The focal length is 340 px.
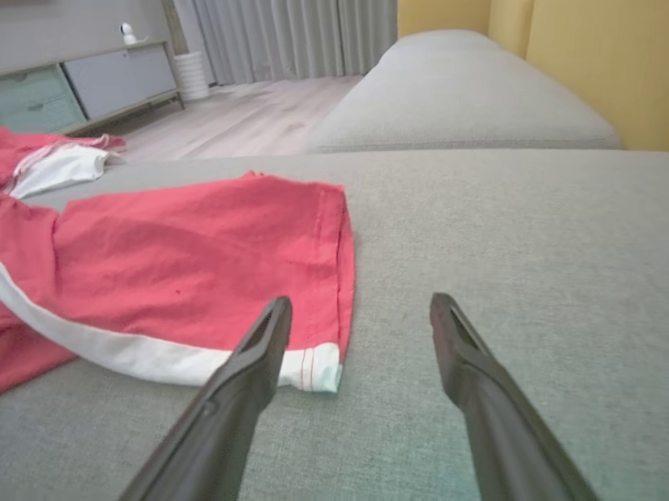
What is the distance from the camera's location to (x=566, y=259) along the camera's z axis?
8.18 inches

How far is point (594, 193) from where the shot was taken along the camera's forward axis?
0.275m

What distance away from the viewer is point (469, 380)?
0.076m

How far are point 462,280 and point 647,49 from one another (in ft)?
2.045

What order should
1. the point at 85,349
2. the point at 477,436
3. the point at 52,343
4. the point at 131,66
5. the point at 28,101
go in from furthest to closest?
the point at 131,66, the point at 28,101, the point at 52,343, the point at 85,349, the point at 477,436

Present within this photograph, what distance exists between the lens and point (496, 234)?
23.8 centimetres

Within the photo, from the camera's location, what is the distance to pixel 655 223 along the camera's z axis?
0.230m

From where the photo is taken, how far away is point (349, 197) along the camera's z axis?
30.7 cm

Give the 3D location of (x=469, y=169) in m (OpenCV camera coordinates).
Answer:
(0.134, -0.081, 0.340)

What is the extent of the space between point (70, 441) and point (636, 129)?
777mm

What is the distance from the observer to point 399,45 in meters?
1.801

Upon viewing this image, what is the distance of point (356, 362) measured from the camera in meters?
0.172

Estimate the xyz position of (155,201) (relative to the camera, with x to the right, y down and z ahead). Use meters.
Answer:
(-0.118, -0.032, 0.236)

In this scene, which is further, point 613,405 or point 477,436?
point 613,405

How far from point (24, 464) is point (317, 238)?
7.70 inches

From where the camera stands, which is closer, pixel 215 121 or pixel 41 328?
pixel 41 328

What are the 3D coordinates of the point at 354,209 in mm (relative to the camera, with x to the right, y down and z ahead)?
(17, -33, 288)

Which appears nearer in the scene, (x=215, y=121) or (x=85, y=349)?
(x=85, y=349)

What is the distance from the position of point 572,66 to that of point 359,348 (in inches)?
39.22

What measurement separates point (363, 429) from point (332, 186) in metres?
0.160

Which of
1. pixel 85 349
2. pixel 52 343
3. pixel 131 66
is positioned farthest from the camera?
pixel 131 66

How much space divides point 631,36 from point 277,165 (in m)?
0.654

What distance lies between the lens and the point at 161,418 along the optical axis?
0.167 metres
